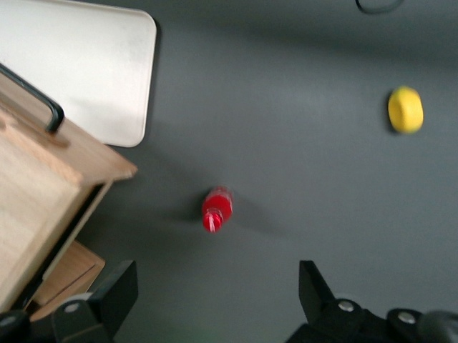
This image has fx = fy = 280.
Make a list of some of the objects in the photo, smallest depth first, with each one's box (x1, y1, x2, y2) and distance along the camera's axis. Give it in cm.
wooden box: [0, 64, 137, 312]; 37.0 cm
red bottle: [202, 186, 233, 233]; 44.3 cm
white tray: [0, 0, 157, 147]; 56.3 cm

